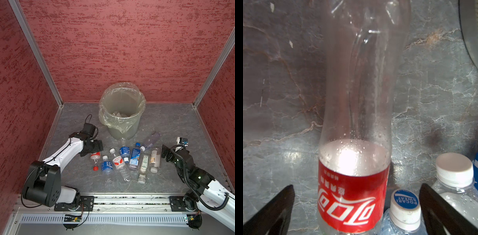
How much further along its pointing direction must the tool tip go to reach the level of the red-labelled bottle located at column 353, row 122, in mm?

~66 mm

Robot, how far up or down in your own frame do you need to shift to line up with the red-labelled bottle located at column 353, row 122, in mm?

Up 17 mm

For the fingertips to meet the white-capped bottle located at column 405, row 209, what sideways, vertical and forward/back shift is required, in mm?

Right 48 mm, down 45 mm, forward 15 mm

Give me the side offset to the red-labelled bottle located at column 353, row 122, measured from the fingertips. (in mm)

Left 2 mm

